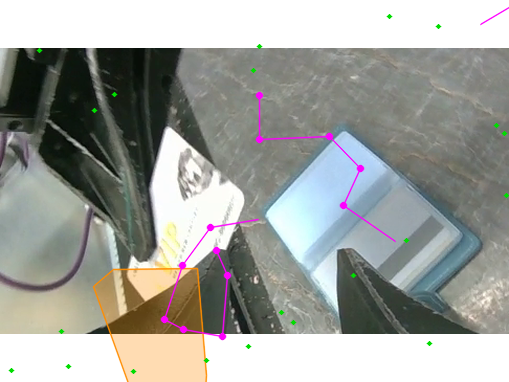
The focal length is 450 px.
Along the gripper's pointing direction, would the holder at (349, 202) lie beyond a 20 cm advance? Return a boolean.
false
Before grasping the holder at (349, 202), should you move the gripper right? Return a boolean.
true
